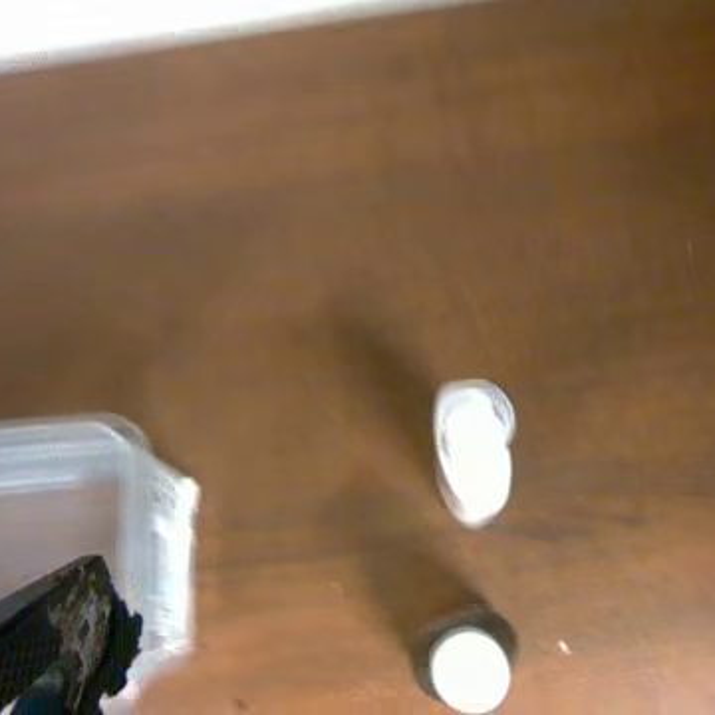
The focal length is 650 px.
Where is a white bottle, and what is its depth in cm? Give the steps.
Position in the image: (473, 447)
Edges: (435, 452), (511, 452)
Apparent span = 511 - 435 = 76 px
Real span ≈ 3.3 cm
Distance from the camera = focal length · real span / apparent span = 650 · 3.3 / 76 = 28.2 cm
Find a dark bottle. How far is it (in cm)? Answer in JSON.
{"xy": [467, 662], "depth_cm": 25.6}
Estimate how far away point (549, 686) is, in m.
0.349
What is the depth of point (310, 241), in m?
0.440
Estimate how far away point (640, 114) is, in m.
0.467
